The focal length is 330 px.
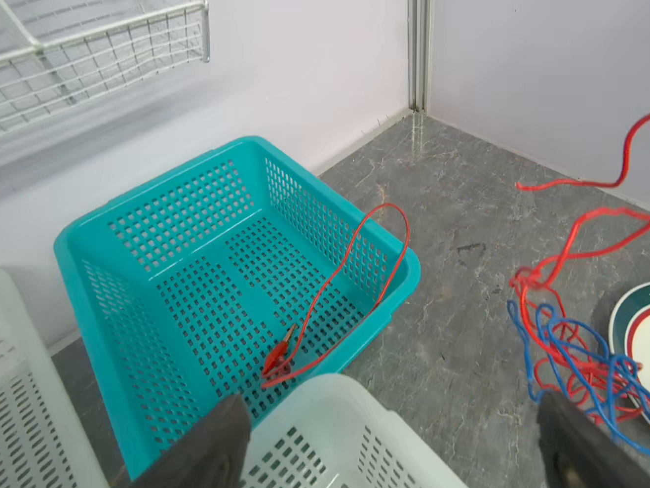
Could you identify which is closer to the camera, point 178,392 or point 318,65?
point 178,392

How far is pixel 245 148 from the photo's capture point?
19.92 inches

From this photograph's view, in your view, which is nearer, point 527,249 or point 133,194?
point 527,249

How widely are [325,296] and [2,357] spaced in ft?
1.180

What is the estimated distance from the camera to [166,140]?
474 mm

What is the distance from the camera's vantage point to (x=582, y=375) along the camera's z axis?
0.942 ft

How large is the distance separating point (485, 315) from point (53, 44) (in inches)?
16.80

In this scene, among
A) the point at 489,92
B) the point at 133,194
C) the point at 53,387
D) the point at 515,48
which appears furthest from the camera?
the point at 489,92

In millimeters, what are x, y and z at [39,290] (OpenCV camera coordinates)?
(-331, 49, 472)

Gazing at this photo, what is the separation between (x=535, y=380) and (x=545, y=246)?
0.590 feet

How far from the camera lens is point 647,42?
0.356m

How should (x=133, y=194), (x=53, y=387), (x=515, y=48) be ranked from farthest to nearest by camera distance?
(x=515, y=48), (x=133, y=194), (x=53, y=387)

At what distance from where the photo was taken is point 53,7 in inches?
13.83

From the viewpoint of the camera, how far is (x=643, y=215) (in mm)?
406

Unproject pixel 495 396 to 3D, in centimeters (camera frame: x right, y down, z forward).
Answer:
(17.4, 14.5, 32.0)

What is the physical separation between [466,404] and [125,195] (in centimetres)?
46.0

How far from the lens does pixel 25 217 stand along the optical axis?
1.407 ft

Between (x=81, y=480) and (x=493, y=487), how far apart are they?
31.0 centimetres

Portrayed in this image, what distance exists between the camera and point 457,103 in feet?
2.123

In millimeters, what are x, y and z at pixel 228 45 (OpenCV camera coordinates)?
(-122, -246, 459)

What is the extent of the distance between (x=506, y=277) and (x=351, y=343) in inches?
9.58

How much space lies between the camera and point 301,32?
1.655ft

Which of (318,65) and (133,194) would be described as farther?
(318,65)
